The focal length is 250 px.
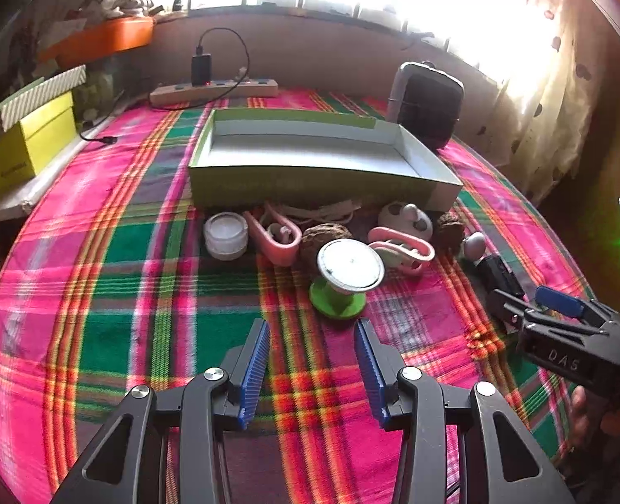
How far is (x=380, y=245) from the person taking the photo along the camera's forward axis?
159 mm

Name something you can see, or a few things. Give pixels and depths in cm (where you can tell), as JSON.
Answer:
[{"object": "charger", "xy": [201, 69], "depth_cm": 36.1}, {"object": "grey egg", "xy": [474, 246], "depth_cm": 17.9}, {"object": "white jar", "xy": [226, 235], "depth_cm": 14.4}, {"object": "yellow box", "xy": [27, 144]}, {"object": "shallow green-sided box", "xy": [312, 177], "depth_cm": 17.6}]

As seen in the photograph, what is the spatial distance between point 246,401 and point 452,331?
0.133 meters

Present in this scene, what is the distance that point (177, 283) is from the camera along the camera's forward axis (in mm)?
135

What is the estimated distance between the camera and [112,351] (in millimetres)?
99

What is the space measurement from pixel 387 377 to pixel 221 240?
0.113m

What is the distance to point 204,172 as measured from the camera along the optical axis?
15.6cm

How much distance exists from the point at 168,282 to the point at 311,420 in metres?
0.109

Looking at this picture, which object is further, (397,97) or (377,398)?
(397,97)

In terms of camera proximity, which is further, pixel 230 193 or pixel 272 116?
pixel 272 116

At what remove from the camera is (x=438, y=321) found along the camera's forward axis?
0.475 feet

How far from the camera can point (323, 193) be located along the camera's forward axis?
0.189 metres

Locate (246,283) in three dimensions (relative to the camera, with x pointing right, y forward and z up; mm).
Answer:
(-37, 144, -18)

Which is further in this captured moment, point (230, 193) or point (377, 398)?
point (230, 193)

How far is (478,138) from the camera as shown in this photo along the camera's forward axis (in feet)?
2.239

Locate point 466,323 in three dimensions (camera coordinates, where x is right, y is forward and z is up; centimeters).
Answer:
(10.8, 14.7, -4.8)

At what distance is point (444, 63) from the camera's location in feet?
1.651

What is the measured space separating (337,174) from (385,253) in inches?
2.62
